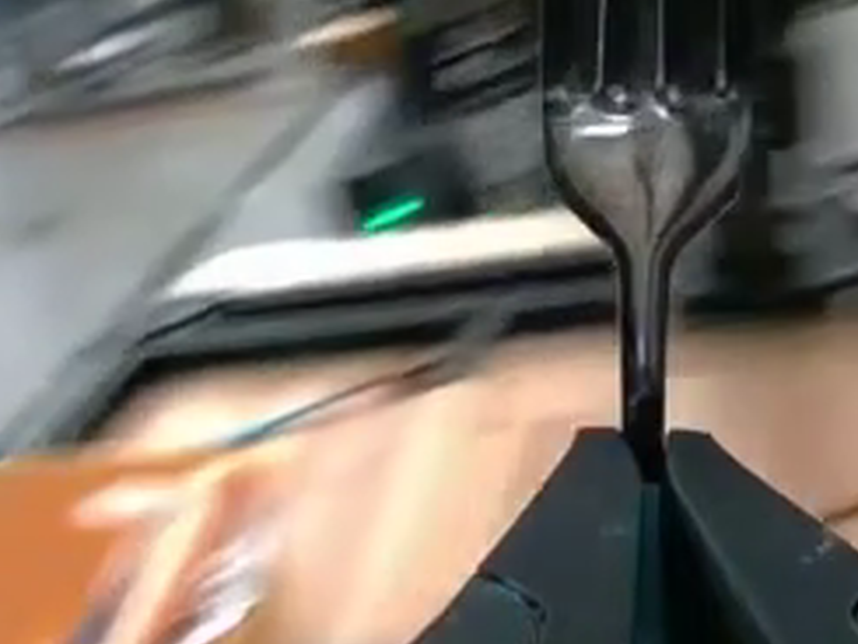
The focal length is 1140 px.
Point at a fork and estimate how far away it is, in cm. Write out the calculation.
Position in the image: (649, 117)
Endpoints: (539, 62), (742, 65)
Size in the image = √((742 - 539)² + (65 - 62)²) = 203 px
Physical size ≈ 2.0 cm
Distance from the camera = focal length × physical size / size in the image = 1140 × 2.0 / 203 = 11.2 cm
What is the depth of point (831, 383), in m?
0.538
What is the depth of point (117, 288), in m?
3.261
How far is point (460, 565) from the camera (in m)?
0.471
